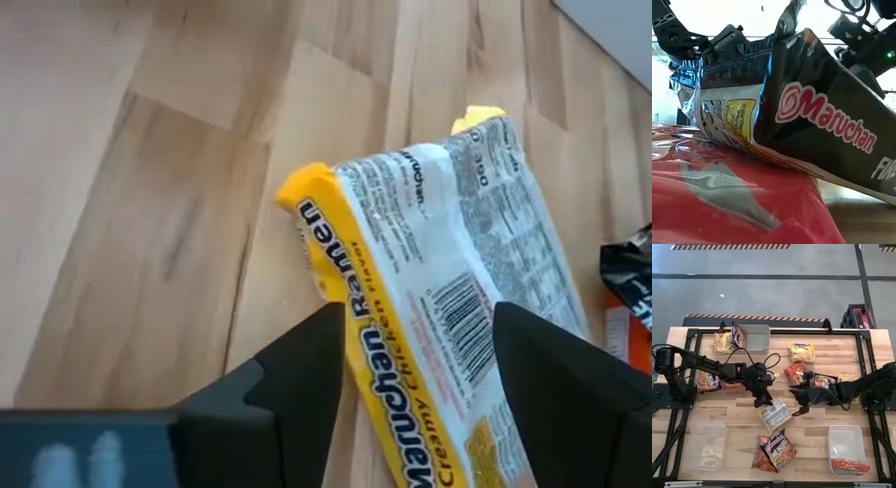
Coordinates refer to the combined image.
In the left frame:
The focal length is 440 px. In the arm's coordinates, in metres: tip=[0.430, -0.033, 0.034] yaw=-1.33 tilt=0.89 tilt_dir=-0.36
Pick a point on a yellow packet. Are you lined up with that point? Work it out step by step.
Yellow packet: at (444, 338)
Going straight down, the gripper lands at: (402, 329)
Offset right in the picture ~ 0.015 m
Offset up in the picture ~ -0.001 m
Picture right, in the arm's axes = (cos(yaw), sin(yaw)) = (cos(-1.33), sin(-1.33)) = (0.238, -0.971)
Picture up, in the arm's axes = (-sin(yaw), cos(yaw)) = (0.971, 0.238)
Move = offset right * picture right + offset up * picture up = 0.015 * (0.238, -0.971) + (-0.001) * (0.971, 0.238) = (0.003, -0.015) m
Goal = tip + move = (0.430, -0.033) + (0.003, -0.015) = (0.433, -0.048) m
Length of the move = sqrt(0.003**2 + (-0.015)**2) = 0.015 m
Lined up (within 0.02 m)? 0.015 < 0.02, so yes
